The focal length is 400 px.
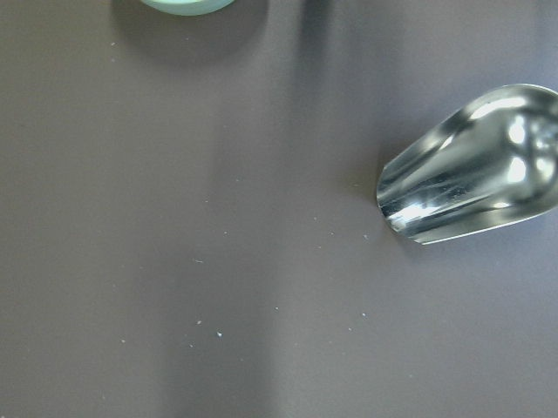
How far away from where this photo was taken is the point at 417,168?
0.311 metres

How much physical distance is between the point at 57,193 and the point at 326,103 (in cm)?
23.8

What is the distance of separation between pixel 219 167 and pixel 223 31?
0.383 feet

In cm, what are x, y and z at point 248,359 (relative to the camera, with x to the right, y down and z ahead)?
(-2.6, 12.4, 32.8)

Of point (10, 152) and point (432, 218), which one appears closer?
point (432, 218)

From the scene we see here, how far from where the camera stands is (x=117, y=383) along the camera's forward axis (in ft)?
1.085

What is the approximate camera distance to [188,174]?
33.8 cm

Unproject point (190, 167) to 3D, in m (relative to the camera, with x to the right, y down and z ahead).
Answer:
(-0.075, -0.034, 0.338)

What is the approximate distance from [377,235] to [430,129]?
98 mm

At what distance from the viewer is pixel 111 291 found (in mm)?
334

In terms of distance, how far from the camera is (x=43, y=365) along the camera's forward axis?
0.333 m

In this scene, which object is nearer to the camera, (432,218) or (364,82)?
(432,218)

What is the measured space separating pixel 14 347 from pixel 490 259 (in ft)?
1.307

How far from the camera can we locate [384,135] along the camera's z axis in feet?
1.095

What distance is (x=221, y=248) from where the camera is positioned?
33.4 cm

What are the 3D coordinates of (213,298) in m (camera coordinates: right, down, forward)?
(-0.055, 0.075, 0.332)

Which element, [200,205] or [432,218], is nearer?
[432,218]

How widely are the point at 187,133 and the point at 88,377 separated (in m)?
0.218

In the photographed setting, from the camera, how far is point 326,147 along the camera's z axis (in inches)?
13.18

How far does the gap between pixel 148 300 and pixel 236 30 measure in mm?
238

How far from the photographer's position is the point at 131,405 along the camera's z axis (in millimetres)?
330
